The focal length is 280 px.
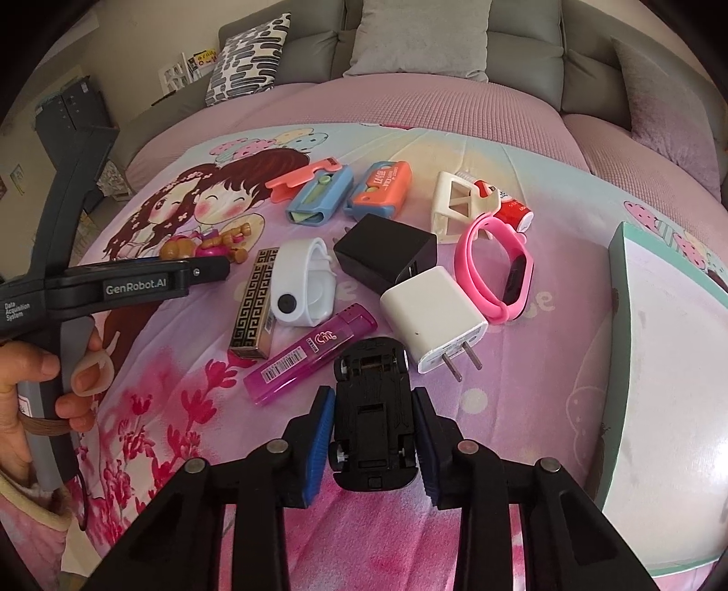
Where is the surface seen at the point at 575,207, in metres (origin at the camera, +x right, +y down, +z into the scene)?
(0.190, -0.105, 0.190)

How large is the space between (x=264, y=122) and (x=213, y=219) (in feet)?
1.17

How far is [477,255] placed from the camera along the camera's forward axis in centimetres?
17.6

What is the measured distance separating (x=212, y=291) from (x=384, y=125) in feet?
1.00

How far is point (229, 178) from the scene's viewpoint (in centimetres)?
27.1

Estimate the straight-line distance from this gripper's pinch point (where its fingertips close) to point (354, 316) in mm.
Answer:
47

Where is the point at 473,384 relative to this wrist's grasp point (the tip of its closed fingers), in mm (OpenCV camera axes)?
(52, -5, 4)

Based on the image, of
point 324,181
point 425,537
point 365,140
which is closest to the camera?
point 425,537

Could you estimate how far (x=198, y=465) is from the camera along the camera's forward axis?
2.46 inches

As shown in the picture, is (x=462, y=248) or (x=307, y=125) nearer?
(x=462, y=248)

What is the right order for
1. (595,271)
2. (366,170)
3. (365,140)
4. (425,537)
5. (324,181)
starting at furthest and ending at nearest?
(365,140) > (366,170) > (324,181) > (595,271) > (425,537)

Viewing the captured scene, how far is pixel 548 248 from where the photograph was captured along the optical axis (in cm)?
17.1

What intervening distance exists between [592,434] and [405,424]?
10.9 centimetres

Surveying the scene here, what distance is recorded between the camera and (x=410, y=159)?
9.59 inches

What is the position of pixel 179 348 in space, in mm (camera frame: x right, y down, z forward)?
(-134, 19, 164)

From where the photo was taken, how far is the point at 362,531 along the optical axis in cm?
10.2

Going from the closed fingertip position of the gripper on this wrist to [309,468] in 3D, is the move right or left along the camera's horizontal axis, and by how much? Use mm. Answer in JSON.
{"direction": "left", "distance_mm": 18}

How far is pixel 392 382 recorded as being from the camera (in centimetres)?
11.2

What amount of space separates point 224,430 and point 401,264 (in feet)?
0.44

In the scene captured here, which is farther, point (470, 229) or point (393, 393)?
point (470, 229)

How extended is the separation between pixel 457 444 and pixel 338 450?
4.4 centimetres

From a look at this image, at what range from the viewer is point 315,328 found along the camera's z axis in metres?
0.16

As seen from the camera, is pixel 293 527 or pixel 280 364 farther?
pixel 280 364

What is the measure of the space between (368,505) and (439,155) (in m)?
0.30

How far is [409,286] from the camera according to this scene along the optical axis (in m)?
0.14

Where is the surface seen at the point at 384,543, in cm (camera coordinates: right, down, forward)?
(0.7, 10.0, 9.7)

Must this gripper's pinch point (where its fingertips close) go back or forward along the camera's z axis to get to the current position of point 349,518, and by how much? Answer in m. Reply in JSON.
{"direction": "back", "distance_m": 0.023}
